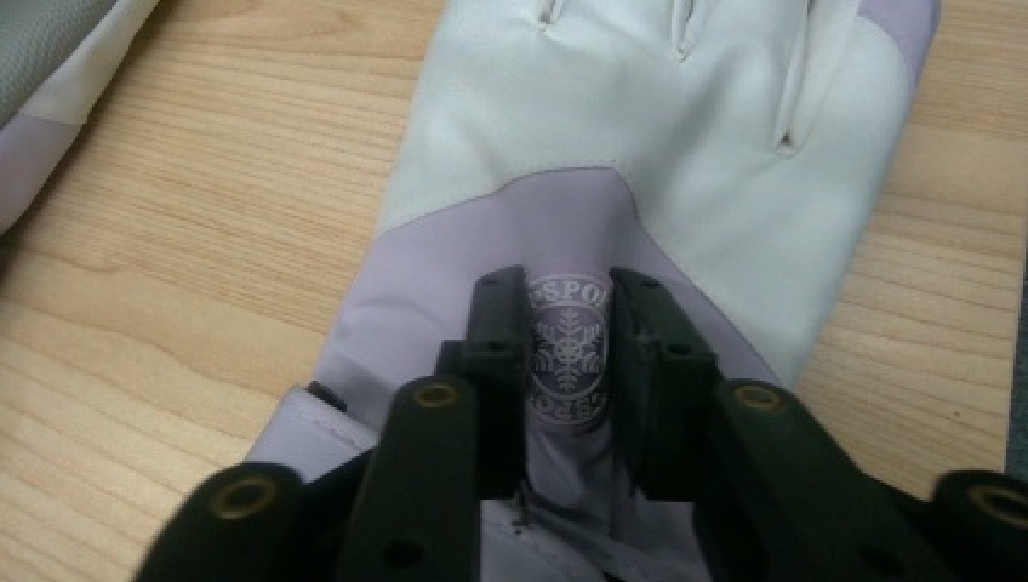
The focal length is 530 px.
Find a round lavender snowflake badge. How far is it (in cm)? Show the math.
Location: (568, 297)
Edge pixels: (569, 275), (569, 425)
Size in pixels = 425 - 275 = 150 px
Real size ≈ 2.4 cm
Distance from the camera = focal length · real size / size in pixels = 530 · 2.4 / 150 = 8.5 cm
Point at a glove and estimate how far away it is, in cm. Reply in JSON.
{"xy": [658, 139], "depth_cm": 9.4}
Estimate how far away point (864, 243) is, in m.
0.13
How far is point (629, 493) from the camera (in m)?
0.08
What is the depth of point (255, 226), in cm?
15.0
